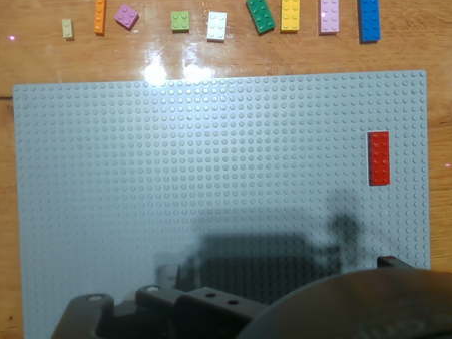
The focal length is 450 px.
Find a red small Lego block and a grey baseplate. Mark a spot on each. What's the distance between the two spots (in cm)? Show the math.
Red small Lego block: pixel (378, 137), depth ≈ 41.4 cm
Grey baseplate: pixel (193, 179), depth ≈ 42.4 cm
Offset across the image ≈ 17.2 cm
Depth offset = 42.4 - 41.4 = 1.0 cm
Distance = √(offset across the image² + depth offset²) = √(17.2² + 1.0²) = 17.2 cm
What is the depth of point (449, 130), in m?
0.425
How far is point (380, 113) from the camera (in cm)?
42.3
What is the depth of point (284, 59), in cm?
42.4
